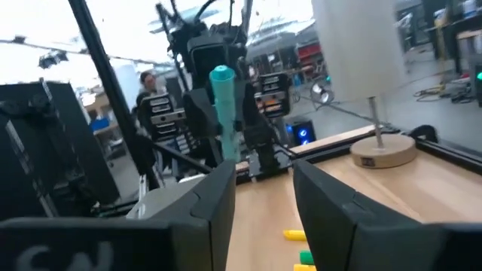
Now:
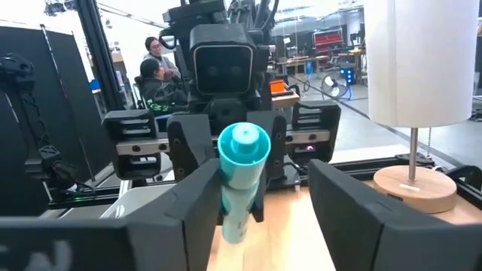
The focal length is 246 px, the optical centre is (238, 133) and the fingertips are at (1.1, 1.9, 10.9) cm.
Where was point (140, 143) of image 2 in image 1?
[165, 114]
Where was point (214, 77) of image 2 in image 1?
[205, 66]
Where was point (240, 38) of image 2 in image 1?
[218, 40]
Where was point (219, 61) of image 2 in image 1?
[207, 56]
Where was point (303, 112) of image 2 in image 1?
[267, 82]
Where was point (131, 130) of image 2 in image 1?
[157, 110]
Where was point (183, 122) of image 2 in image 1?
[191, 94]
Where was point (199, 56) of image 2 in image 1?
[194, 54]
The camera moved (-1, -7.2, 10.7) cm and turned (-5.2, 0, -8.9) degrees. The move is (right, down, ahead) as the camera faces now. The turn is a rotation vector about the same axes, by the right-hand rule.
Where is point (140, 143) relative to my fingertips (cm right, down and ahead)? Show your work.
Same point in image 1: (165, 114)
Lens distortion: small
Corrected for the turn = (165, 114) rotated by (5.2, 0, 8.9) degrees = (170, 80)
Shift in y = 80 - 143 = -63 px
Pixels from centre = 80 - 133 = -53 px
Depth = (focal length * move down - pixels from centre * move ahead) / shift = (246 * (-7.2) - (-53) * 10.7) / (-63) = (-1771.2 - (-567.1)) / (-63) = -1204.1 / (-63) = 19.1 cm
Right of the camera = (x - centre x) * depth / focal length = (140 - 238) * 19.1 / 246 = -7.6 cm
Down from the camera = (y - centre y) * depth / focal length = (143 - 133) * 19.1 / 246 = 0.8 cm
From the fingertips = (right, down, depth) - fingertips = (-7.6, 0.8, 19.1) - (1.1, 1.9, 10.9) = (-8.7, -1.1, 8.2) cm
Is that point where the fingertips would close? no
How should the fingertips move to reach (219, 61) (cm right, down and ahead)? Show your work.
Same point in image 1: (207, 56)
Lens distortion: small
Corrected for the turn = (207, 56) rotated by (5.2, 0, 8.9) degrees = (220, 27)
Shift in y = 27 - 61 = -34 px
Pixels from centre = 27 - 133 = -106 px
Depth = (focal length * move down - pixels from centre * move ahead) / shift = (246 * (-7.2) - (-106) * 10.7) / (-34) = (-1771.2 - (-1134.2)) / (-34) = -637 / (-34) = 18.7 cm
Right of the camera = (x - centre x) * depth / focal length = (219 - 238) * 18.7 / 246 = -1.4 cm
Down from the camera = (y - centre y) * depth / focal length = (61 - 133) * 18.7 / 246 = -5.5 cm
From the fingertips = (right, down, depth) - fingertips = (-1.4, -5.5, 18.7) - (1.1, 1.9, 10.9) = (-2.5, -7.4, 7.8) cm
Is that point where the fingertips would close? no
